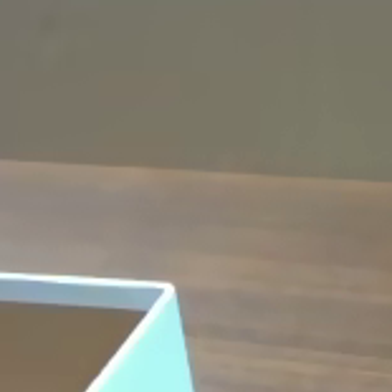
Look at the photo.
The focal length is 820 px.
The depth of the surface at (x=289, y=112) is 646mm.
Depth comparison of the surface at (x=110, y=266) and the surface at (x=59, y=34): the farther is the surface at (x=59, y=34).
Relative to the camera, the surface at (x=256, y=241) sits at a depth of 575mm.
